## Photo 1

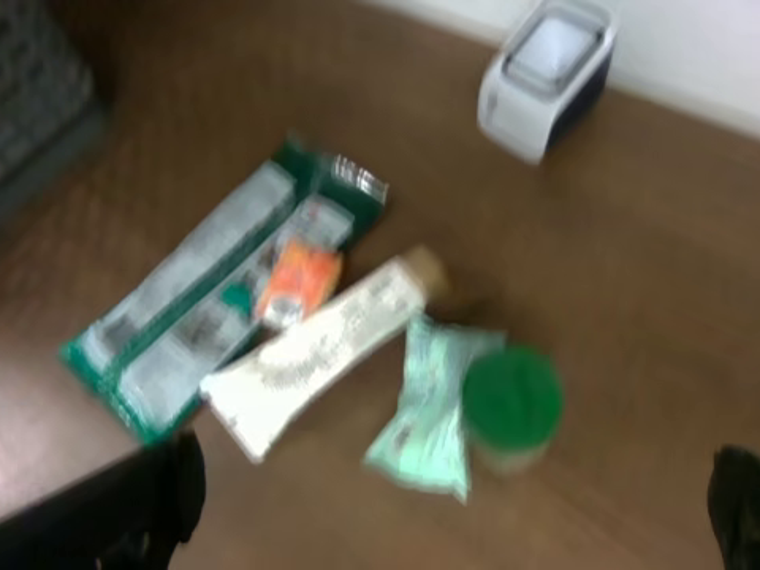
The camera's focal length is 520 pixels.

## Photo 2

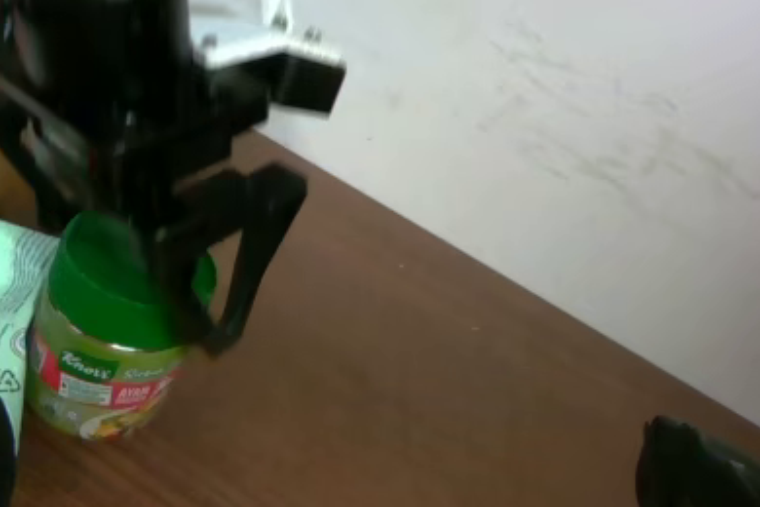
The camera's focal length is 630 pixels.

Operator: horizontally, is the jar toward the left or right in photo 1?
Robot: Right.
